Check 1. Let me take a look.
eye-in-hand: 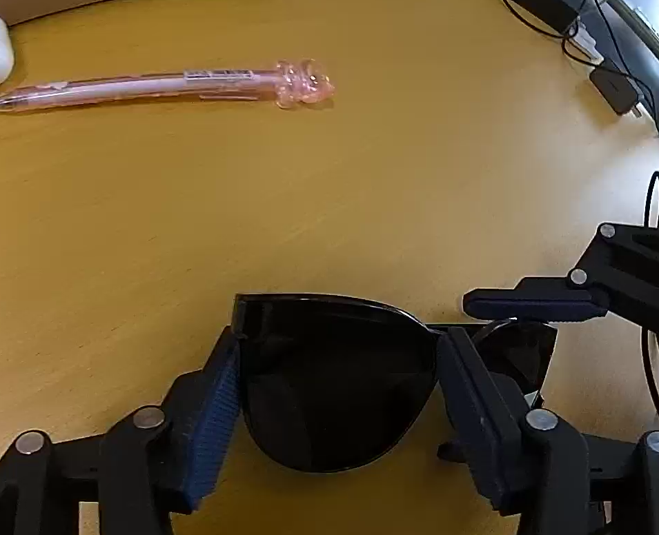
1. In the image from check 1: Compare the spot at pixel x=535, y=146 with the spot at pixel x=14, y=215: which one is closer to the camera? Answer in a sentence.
The spot at pixel x=14, y=215 is closest.
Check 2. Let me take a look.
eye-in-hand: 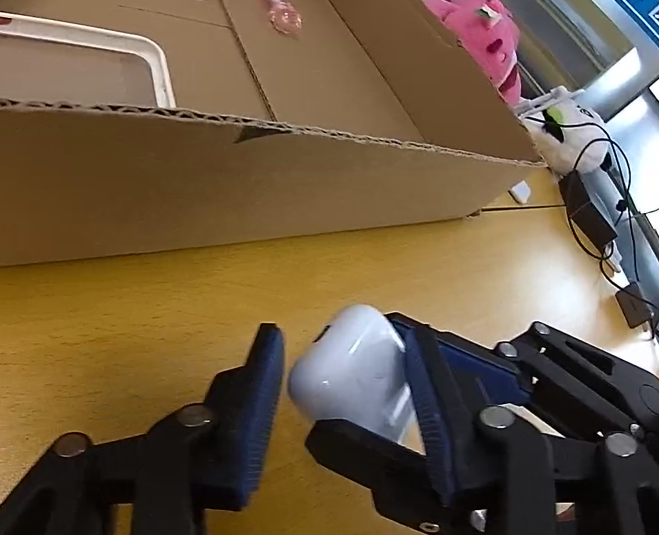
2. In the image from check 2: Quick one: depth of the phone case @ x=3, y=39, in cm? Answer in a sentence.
Its depth is about 12.7 centimetres.
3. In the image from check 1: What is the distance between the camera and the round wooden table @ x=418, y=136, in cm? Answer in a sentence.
I'd estimate 21.9 centimetres.
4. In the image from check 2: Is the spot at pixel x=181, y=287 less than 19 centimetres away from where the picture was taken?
Yes.
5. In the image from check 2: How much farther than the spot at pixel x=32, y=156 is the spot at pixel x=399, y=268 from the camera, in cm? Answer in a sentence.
That's about 17.8 centimetres.
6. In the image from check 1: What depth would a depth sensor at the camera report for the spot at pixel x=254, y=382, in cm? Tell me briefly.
About 11.1 centimetres from the camera.
